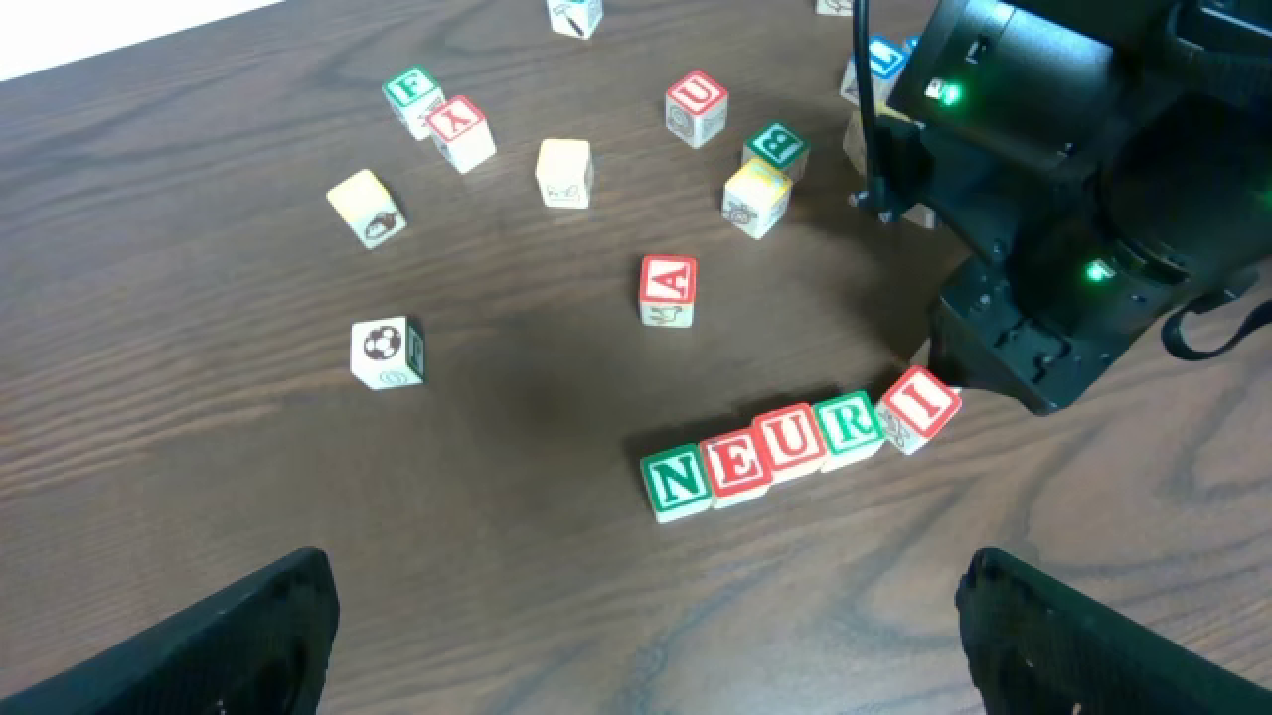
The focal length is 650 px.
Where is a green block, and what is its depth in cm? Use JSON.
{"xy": [672, 469], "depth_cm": 31.9}
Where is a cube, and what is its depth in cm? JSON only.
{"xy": [668, 271], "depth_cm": 36.0}
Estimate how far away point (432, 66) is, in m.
0.472
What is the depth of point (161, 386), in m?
0.380
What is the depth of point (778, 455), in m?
0.318
